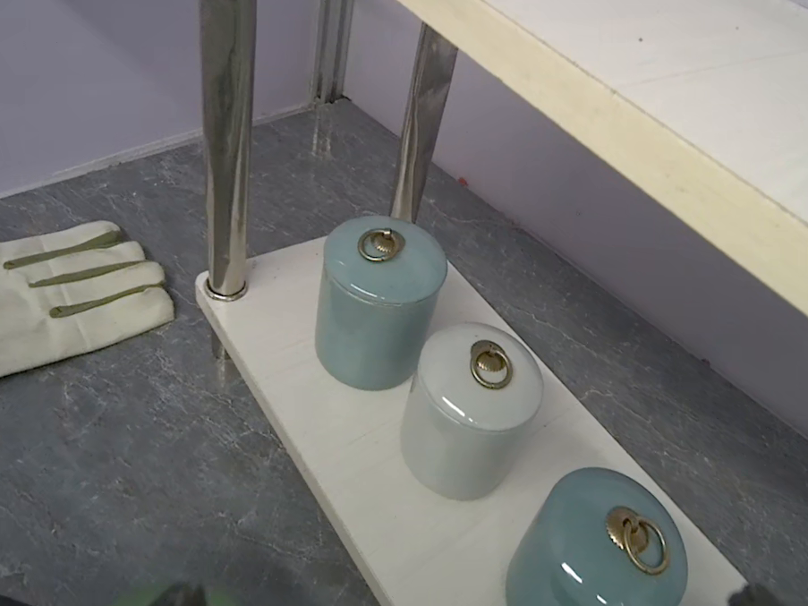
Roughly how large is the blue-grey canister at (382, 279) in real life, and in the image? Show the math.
Real size ≈ 11.0 cm
Opposite edges: (371, 390), (389, 218)
Apparent size = √((389 - 371)² + (390 - 218)²) = 173 px
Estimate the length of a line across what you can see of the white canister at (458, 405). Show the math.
Real size ≈ 6.9 cm
Opposite edges: (411, 382), (523, 438)
Apparent size = √((523 - 411)² + (438 - 382)²) = 125 px
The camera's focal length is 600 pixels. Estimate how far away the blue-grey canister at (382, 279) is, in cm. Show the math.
Depth = focal length × real size / apparent size = 600 × 11.0 / 173 = 38.2 cm
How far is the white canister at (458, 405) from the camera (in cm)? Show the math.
Depth = focal length × real size / apparent size = 600 × 6.9 / 125 = 33.1 cm
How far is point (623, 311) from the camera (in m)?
0.667
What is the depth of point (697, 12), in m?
0.218
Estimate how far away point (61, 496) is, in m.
0.380
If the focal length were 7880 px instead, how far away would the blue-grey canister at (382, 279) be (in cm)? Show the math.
Depth = focal length × real size / apparent size = 7880 × 11.0 / 173 = 501.0 cm
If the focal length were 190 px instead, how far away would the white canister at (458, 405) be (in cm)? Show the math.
Depth = focal length × real size / apparent size = 190 × 6.9 / 125 = 10.5 cm
